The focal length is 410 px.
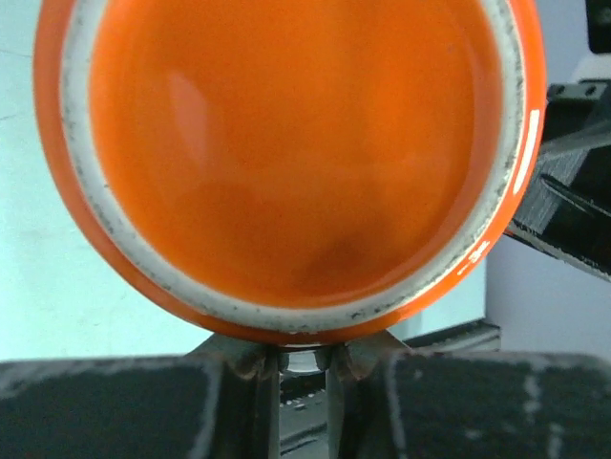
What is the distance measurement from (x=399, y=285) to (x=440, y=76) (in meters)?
0.046

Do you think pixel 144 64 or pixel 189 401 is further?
pixel 144 64

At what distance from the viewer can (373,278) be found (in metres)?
0.090

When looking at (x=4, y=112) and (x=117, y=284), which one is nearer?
(x=4, y=112)

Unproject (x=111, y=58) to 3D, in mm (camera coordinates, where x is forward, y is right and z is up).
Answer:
(82, -38, 34)

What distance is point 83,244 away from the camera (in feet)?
1.160

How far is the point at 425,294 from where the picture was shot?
3.32 inches

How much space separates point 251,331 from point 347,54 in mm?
62

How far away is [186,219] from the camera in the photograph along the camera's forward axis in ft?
0.299

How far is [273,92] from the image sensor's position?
9.2cm

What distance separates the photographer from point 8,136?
0.320 metres

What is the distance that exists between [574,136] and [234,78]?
138 millimetres

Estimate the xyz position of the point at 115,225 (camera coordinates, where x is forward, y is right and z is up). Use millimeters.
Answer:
(83, -38, 1)

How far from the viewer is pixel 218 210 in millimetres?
93

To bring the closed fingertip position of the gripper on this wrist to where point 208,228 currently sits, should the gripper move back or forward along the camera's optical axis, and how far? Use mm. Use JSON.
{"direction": "back", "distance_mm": 57}

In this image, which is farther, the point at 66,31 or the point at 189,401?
the point at 66,31

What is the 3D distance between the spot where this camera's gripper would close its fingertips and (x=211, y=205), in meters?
0.066

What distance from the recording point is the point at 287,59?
90 mm

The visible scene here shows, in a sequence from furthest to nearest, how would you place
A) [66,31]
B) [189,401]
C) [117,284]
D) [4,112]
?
[117,284] > [4,112] > [66,31] > [189,401]

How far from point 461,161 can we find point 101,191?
2.96 inches

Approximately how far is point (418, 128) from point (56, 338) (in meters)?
0.361

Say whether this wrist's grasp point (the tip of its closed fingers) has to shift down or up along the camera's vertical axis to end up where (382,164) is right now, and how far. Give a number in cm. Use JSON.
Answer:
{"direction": "up", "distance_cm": 3.3}

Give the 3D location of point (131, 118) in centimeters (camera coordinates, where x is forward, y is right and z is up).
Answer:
(8.6, -3.6, 2.3)

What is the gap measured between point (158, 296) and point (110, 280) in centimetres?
32.0

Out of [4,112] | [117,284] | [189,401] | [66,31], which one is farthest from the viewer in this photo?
[117,284]

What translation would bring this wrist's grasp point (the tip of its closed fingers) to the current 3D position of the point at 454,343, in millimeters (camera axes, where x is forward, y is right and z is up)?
(558, 259, -181)

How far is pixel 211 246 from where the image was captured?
0.091 m
